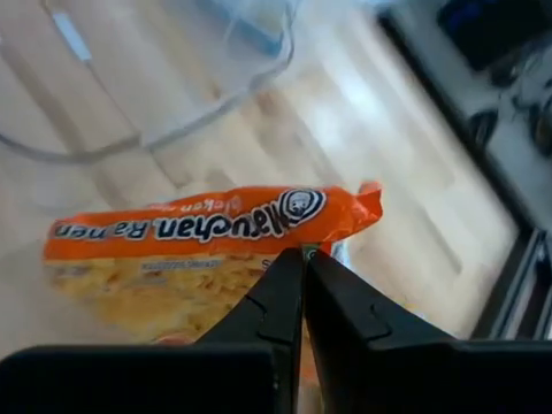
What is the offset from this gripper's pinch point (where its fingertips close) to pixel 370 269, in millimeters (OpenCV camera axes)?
(78, 39, 238)

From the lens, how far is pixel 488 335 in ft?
1.281

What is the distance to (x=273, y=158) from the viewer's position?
0.329 meters

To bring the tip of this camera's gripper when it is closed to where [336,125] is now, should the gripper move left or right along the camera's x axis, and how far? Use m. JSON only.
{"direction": "right", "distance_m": 0.051}

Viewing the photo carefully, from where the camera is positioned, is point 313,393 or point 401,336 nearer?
point 401,336

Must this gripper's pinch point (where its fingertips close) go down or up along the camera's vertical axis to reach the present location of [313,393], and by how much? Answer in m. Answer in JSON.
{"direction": "down", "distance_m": 0.121}

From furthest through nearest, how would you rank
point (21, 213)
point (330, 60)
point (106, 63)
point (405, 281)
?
point (330, 60) → point (405, 281) → point (106, 63) → point (21, 213)

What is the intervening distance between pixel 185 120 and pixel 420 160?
0.912 feet

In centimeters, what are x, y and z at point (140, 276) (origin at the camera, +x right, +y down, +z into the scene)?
(-4.9, 2.5, 13.5)

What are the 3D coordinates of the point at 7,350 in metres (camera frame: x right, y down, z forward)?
(-0.143, 0.076, 0.198)

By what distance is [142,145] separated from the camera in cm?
27.2

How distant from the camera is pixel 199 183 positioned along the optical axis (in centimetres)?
28.5

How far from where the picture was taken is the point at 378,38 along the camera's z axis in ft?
1.545

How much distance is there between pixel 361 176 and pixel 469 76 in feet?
8.275

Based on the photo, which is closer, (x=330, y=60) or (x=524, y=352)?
(x=524, y=352)

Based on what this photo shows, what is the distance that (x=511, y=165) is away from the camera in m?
2.398

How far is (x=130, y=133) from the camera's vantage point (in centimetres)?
27.0

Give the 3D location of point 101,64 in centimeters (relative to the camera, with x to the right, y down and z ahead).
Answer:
(-12.8, -10.5, 27.4)

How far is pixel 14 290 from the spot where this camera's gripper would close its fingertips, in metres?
0.187

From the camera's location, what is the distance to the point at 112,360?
0.117ft

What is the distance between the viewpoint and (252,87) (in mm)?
341

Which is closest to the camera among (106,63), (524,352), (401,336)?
(524,352)

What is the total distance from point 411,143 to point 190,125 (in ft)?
0.873

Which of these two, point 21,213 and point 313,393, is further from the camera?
point 313,393

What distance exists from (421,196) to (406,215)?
0.040 m

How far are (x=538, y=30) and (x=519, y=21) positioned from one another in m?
0.119
